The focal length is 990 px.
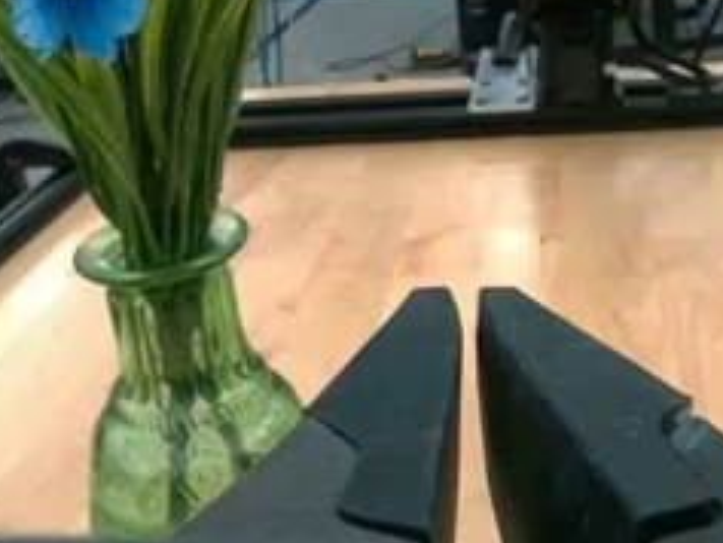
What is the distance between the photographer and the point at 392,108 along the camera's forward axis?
2.778 feet

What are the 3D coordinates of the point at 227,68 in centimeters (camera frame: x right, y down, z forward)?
(-3.4, -5.2, 24.9)

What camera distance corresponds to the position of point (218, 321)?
0.944 feet

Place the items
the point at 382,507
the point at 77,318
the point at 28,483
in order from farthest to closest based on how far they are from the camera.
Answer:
the point at 77,318
the point at 28,483
the point at 382,507

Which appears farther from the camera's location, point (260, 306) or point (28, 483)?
point (260, 306)

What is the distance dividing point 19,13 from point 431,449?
0.346ft

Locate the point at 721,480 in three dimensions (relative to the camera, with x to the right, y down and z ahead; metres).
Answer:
(0.024, 0.014, 0.066)

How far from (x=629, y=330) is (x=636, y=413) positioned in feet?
1.389

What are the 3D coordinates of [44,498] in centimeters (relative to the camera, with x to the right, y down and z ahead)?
(-12.6, 8.9, 40.3)

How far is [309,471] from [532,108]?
74.8 cm

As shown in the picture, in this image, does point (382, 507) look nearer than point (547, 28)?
Yes

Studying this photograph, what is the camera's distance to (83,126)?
24.5 cm

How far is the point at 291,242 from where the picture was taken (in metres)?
0.633

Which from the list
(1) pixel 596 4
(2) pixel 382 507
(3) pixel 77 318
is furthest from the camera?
(1) pixel 596 4

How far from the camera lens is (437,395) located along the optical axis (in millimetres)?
79

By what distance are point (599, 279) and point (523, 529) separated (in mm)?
458

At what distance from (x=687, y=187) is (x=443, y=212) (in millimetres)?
162

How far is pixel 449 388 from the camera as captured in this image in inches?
3.18

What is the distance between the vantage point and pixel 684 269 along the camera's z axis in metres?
0.531

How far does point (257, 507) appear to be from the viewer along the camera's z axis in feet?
0.208

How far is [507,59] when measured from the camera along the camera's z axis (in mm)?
867

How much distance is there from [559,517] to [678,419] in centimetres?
1.3

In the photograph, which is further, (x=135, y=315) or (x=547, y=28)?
(x=547, y=28)
